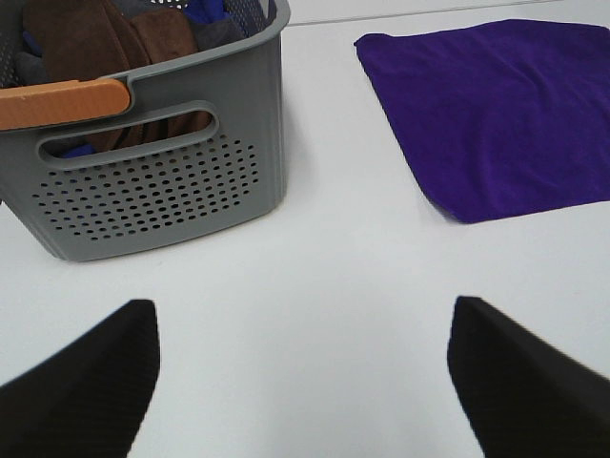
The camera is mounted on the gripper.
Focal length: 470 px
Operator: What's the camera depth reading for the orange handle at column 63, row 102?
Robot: Estimated at 0.284 m.
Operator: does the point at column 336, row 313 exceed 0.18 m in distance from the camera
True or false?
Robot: true
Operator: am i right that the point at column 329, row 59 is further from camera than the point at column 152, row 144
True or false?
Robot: true
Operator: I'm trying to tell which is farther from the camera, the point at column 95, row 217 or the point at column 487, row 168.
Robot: The point at column 487, row 168 is further.
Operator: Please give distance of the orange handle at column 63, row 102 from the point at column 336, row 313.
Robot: Looks like 0.253 m.
